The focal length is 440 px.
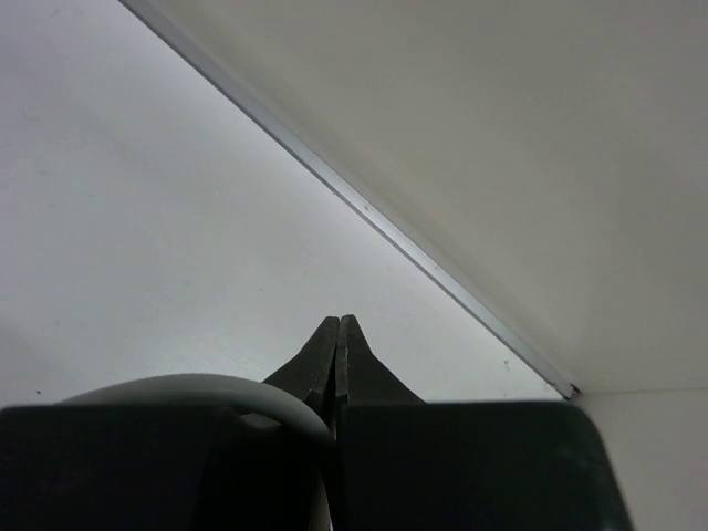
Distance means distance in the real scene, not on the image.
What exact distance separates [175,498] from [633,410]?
2.375 feet

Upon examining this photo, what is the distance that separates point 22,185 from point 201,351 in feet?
0.749

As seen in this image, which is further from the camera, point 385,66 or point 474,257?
point 474,257

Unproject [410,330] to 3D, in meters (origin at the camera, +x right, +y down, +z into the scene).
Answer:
(0.069, 0.077, 0.552)

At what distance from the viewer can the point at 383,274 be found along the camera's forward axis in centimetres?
55.8

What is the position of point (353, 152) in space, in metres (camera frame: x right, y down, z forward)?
(-0.004, -0.150, 0.563)

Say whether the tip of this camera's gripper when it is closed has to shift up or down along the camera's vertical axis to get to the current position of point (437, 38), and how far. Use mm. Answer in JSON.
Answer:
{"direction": "up", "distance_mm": 227}

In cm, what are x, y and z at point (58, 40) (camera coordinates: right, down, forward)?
(-31.6, -24.3, 45.9)

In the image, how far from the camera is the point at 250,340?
0.460 meters

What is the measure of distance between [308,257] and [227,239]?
9.5 cm

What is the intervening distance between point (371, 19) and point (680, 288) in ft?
1.364

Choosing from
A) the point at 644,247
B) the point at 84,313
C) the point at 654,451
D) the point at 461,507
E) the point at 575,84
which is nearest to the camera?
the point at 461,507

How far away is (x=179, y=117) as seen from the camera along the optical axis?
495 mm

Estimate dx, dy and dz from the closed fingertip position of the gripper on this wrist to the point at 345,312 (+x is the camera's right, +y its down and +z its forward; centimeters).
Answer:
(-0.7, 3.2, 36.9)

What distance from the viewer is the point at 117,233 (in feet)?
1.415

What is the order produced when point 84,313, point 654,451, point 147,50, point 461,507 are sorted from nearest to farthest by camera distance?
point 461,507 < point 84,313 < point 147,50 < point 654,451

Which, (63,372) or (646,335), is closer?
(63,372)

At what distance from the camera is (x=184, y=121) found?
497 mm

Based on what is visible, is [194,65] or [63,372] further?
[194,65]

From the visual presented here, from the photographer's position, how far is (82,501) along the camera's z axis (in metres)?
0.030

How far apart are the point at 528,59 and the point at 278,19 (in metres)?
0.267

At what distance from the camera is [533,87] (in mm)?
380

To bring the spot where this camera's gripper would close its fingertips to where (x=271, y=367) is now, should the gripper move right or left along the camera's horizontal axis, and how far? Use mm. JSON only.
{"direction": "left", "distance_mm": 84}

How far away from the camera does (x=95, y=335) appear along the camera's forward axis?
1.307ft

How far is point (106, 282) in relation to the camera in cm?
41.5

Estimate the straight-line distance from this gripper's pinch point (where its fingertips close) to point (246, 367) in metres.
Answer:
0.330

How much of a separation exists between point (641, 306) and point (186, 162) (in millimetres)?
541
